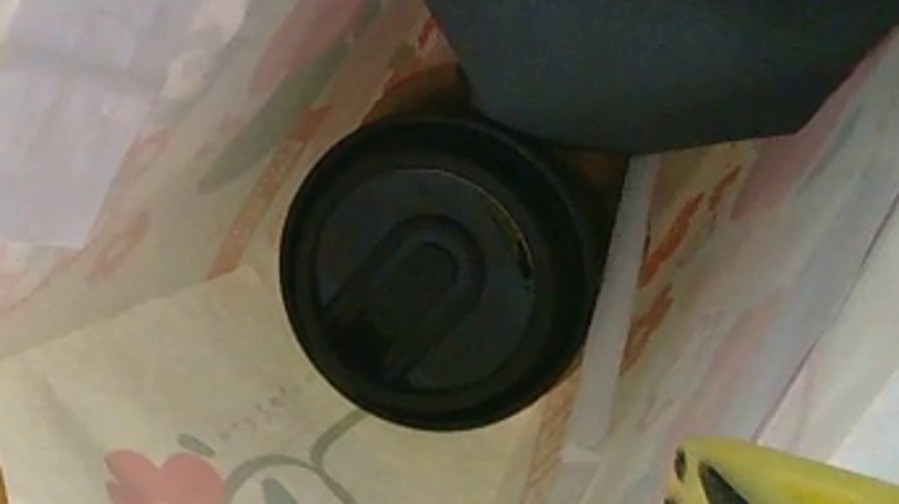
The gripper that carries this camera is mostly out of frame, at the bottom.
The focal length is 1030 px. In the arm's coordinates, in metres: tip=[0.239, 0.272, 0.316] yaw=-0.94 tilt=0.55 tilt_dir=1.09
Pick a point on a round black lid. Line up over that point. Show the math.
Round black lid: at (442, 246)
Where the gripper would land: (515, 262)
Gap right in the picture ≈ -0.018 m
Gap up in the picture ≈ 0.004 m
Picture right, in the arm's axes = (cos(yaw), sin(yaw)) = (cos(-0.94), sin(-0.94)) = (0.590, -0.808)
Picture up, in the arm's axes = (-sin(yaw), cos(yaw)) = (0.808, 0.590)
Move = gap right × picture right + gap up × picture up = -0.018 × (0.590, -0.808) + 0.004 × (0.808, 0.590) = (-0.007, 0.017) m
Goal = tip + move = (0.239, 0.272) + (-0.007, 0.017) = (0.232, 0.289) m
Length of the move = √((-0.007)² + 0.017²) = 0.018 m
Lined up to begin with (within 0.02 m)? 0.018 < 0.02, so yes
